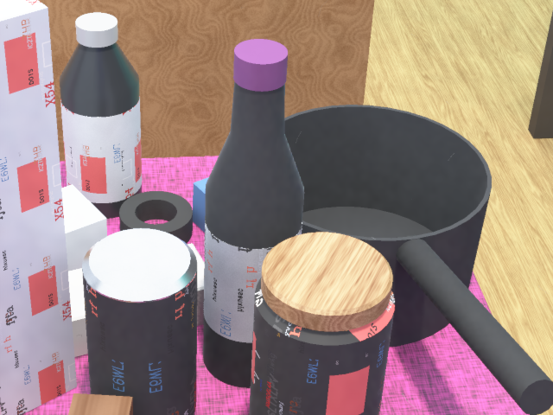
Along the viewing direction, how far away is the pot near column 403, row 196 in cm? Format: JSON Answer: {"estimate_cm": 88.6}
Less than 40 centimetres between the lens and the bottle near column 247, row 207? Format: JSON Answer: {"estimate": false}
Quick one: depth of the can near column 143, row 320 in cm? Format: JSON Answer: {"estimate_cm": 63.2}
